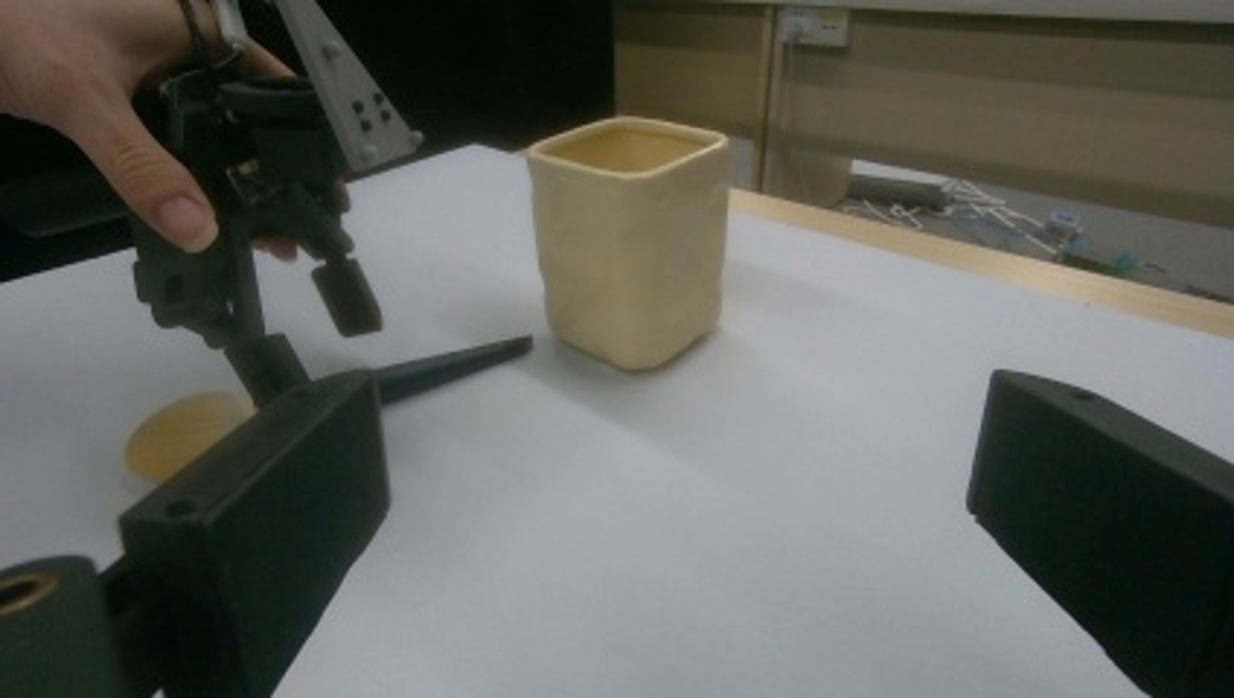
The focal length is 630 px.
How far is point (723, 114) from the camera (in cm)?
179.5
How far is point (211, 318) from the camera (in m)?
0.238
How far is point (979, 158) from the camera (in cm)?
147.5
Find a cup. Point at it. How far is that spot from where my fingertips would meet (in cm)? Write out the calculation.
Where the fingertips would meet: pixel (666, 385), depth ≈ 11.2 cm
Cup: pixel (606, 280), depth ≈ 30.7 cm
Ahead = object depth − fingertip depth = 30.7 − 11.2 = 19.5 cm
Right of the fingertips ≈ -1.3 cm
Down from the fingertips ≈ -3.9 cm
Total distance = √(ahead² + right² + down²) = √(19.5² + (-1.3)² + (-3.9)²) = 19.9 cm
